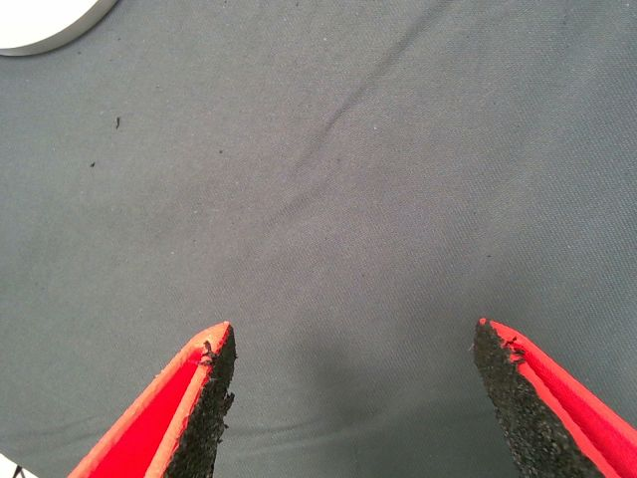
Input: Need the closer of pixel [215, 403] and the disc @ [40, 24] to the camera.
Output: pixel [215, 403]
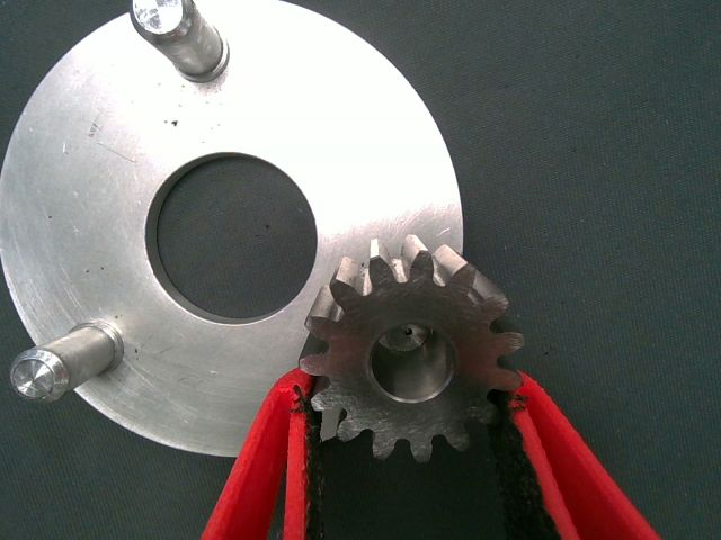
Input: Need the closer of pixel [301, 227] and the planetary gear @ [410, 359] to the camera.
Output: planetary gear @ [410, 359]
